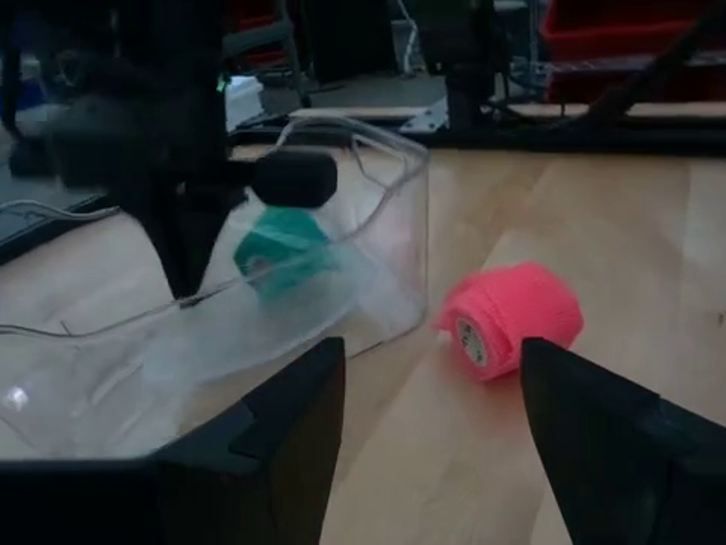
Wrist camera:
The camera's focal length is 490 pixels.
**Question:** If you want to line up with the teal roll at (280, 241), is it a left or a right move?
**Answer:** Left

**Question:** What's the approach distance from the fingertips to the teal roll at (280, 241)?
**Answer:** ~22 cm

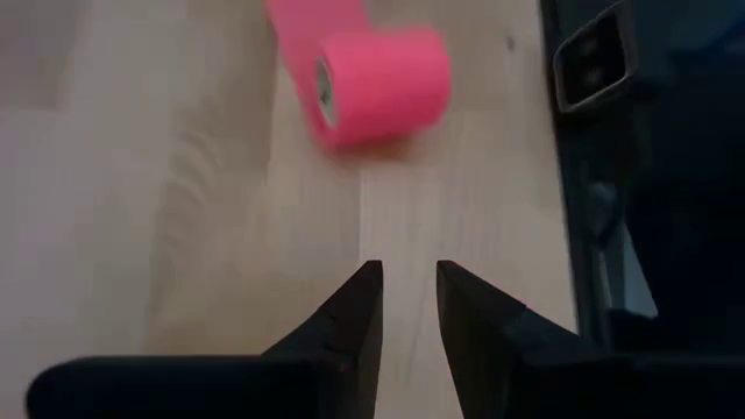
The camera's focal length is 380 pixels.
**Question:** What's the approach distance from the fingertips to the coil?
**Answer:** ~7 cm

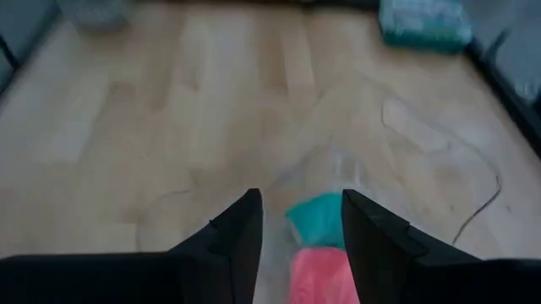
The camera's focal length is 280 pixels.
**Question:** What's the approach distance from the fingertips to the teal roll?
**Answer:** ~11 cm

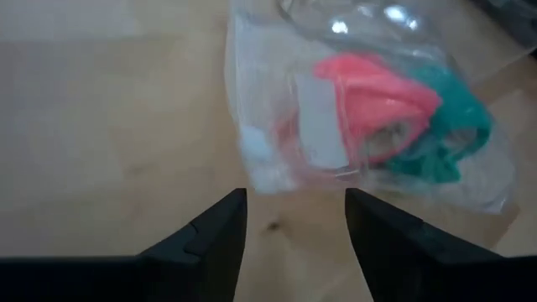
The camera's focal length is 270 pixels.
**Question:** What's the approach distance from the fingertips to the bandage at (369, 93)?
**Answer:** ~5 cm

